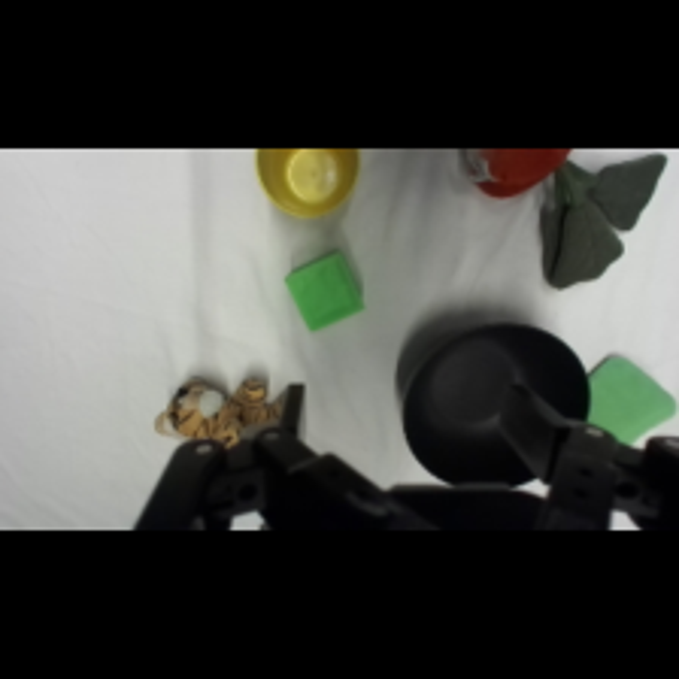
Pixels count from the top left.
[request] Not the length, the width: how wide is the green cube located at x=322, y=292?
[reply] 57 mm
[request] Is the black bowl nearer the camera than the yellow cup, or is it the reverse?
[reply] the yellow cup
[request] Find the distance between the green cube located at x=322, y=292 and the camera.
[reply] 329 mm
